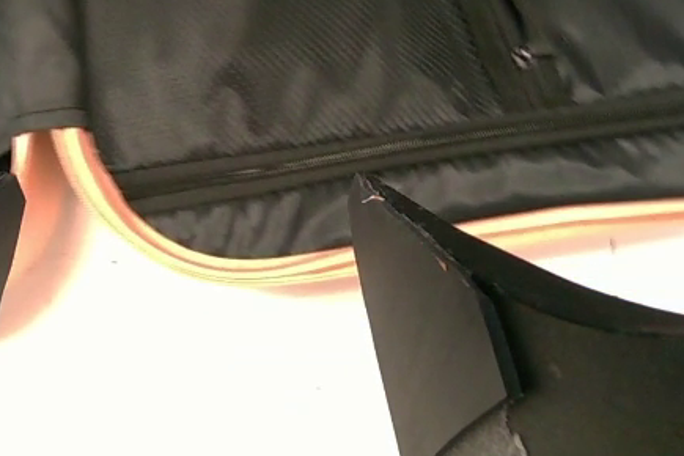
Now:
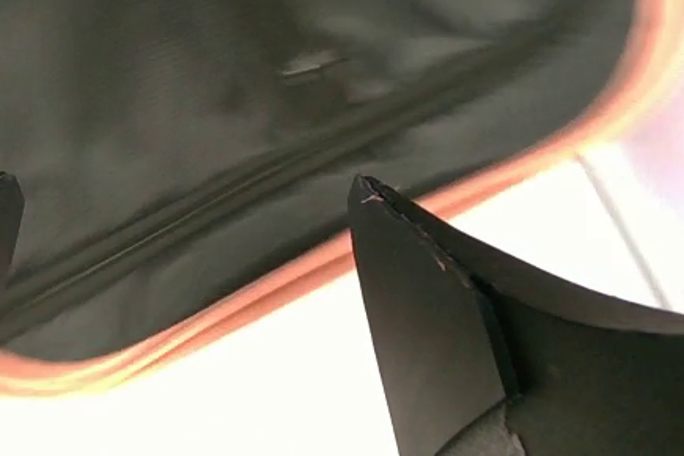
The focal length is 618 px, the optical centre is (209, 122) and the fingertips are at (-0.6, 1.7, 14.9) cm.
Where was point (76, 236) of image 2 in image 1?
[259, 140]
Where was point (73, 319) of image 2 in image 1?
[236, 213]
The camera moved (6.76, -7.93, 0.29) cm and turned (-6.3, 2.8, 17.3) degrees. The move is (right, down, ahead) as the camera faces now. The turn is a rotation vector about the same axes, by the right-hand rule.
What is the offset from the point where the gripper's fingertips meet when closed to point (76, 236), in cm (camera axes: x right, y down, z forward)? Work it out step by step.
Same point in image 1: (259, 140)
Lens distortion: small
Without the rotation = (259, 140) rotated by (6.3, -2.8, -17.3) degrees = (222, 62)
Disparity in y = 62 − 236 = -174 px
Pixels from centre = 62 − 122 = -60 px
Depth = (focal length × move down − pixels from centre × move ahead) ÷ disparity = (618 × (-7.93) − (-60) × 0.29) ÷ (-174) = (-4900.74 − (-17.4)) ÷ (-174) = -4883.34 ÷ (-174) = 28.1 cm
Right of the camera = (x − centre x) × depth ÷ focal length = (76 − 209) × 28.1 ÷ 618 = -6.0 cm
Down from the camera = (y − centre y) × depth ÷ focal length = (236 − 122) × 28.1 ÷ 618 = 5.2 cm
Offset = (right, down, depth) − fingertips = (-6.0, 5.2, 28.1) − (-0.6, 1.7, 14.9) = (-5.4, 3.5, 13.2) cm
If I closed now, would that point be between the fingertips? no
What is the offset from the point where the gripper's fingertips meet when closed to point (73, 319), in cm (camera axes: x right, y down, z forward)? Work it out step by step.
Same point in image 1: (236, 213)
Lens distortion: small
Without the rotation = (236, 213) rotated by (6.3, -2.8, -17.3) degrees = (222, 138)
Disparity in y = 138 − 319 = -181 px
Pixels from centre = 138 − 122 = 16 px
Depth = (focal length × move down − pixels from centre × move ahead) ÷ disparity = (618 × (-7.93) − 16 × 0.29) ÷ (-181) = (-4900.74 − 4.64) ÷ (-181) = -4905.38 ÷ (-181) = 27.1 cm
Right of the camera = (x − centre x) × depth ÷ focal length = (73 − 209) × 27.1 ÷ 618 = -6.0 cm
Down from the camera = (y − centre y) × depth ÷ focal length = (319 − 122) × 27.1 ÷ 618 = 8.6 cm
Offset = (right, down, depth) − fingertips = (-6.0, 8.6, 27.1) − (-0.6, 1.7, 14.9) = (-5.4, 6.9, 12.2) cm
If I closed now, would that point be between the fingertips? no
